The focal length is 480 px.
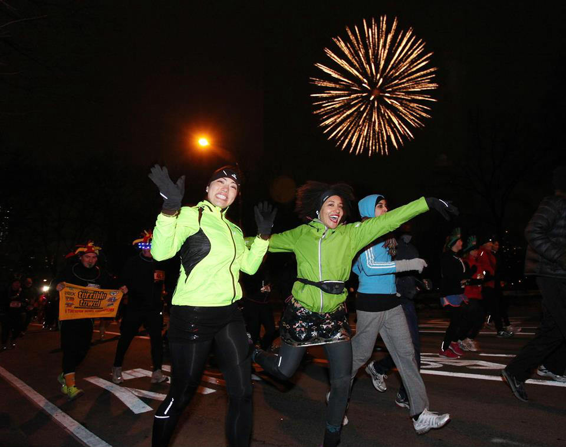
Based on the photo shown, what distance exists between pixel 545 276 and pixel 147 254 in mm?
5176

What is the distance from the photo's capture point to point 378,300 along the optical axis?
4.49 meters

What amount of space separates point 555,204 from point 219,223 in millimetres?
3433

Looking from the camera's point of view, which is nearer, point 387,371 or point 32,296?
point 387,371

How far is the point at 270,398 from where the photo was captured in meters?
5.61

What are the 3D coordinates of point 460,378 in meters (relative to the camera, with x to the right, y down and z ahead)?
(2.24, 1.94, 6.07)

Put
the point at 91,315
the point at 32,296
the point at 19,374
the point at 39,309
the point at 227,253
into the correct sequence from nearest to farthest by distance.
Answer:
the point at 227,253
the point at 91,315
the point at 19,374
the point at 32,296
the point at 39,309

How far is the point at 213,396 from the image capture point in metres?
5.67

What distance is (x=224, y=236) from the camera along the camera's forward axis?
345 centimetres

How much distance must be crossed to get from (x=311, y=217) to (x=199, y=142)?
1289 centimetres

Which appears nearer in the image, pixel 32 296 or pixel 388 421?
pixel 388 421

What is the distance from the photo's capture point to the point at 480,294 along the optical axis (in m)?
8.31

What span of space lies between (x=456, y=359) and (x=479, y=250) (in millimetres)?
2710

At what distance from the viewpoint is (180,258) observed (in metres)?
3.39

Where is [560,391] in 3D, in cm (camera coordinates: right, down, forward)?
(295, 178, 512)

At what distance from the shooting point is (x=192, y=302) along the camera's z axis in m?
3.26

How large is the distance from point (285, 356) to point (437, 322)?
12649 millimetres

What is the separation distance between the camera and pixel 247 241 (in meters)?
4.19

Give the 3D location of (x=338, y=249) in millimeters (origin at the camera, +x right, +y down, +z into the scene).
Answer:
(451, 210, 3910)

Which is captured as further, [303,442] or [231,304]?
[303,442]

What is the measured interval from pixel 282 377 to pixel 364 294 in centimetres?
112

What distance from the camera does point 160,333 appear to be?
6949 mm

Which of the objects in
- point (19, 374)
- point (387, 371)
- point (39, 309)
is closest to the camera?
point (387, 371)
